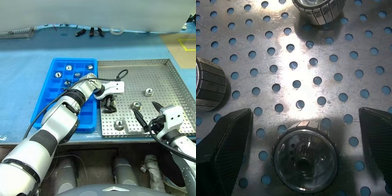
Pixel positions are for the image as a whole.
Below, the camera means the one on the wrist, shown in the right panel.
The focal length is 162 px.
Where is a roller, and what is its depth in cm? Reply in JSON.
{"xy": [305, 157], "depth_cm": 8.2}
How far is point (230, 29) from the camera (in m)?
0.127
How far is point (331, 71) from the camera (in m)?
0.110
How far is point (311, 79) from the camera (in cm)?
11.0
